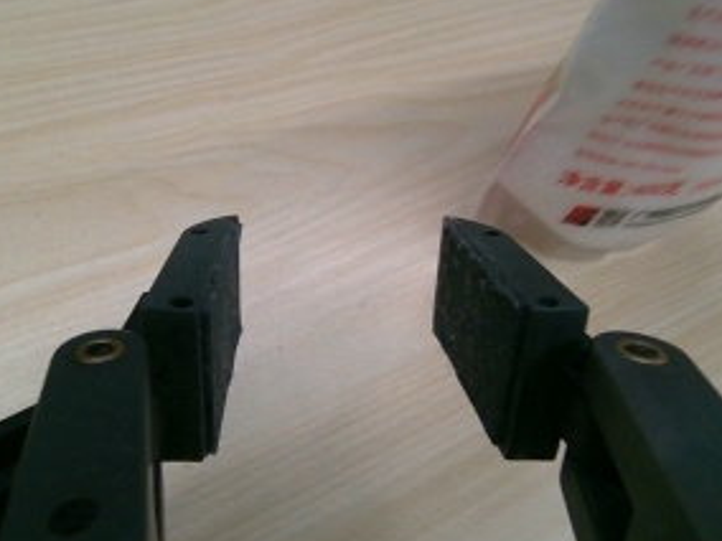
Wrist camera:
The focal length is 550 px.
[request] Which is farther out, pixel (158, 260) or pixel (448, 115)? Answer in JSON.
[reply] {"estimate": "pixel (448, 115)"}
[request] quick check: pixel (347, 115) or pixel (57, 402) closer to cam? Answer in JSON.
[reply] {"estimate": "pixel (57, 402)"}
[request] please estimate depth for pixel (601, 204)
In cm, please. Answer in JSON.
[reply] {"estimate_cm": 16.6}
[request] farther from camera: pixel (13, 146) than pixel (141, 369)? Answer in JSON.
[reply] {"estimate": true}
